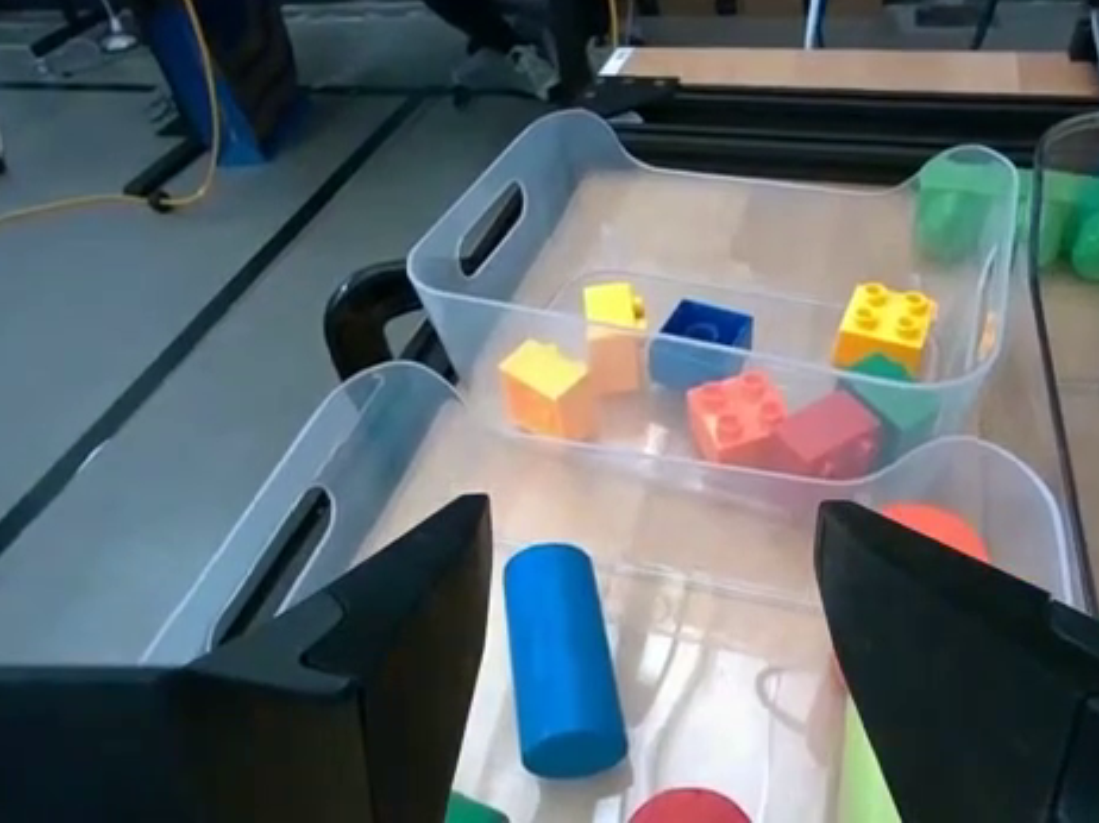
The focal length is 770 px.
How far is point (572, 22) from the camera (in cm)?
201.5
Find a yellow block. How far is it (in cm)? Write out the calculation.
Location: (888, 315)
Edge pixels: (844, 322), (925, 338)
Size in pixels = √((925 - 844)² + (338 - 322)²) = 83 px
True size ≈ 3.1 cm
Depth = focal length · true size / size in pixels = 770 · 3.1 / 83 = 28.8 cm
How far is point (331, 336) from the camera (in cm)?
35.8
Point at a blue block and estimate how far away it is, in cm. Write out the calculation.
Location: (572, 736)
Edge pixels: (552, 546), (576, 775)
Size in pixels = √((576 - 552)² + (775 - 546)²) = 230 px
True size ≈ 6.6 cm
Depth = focal length · true size / size in pixels = 770 · 6.6 / 230 = 22.1 cm
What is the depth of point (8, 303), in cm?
202.5
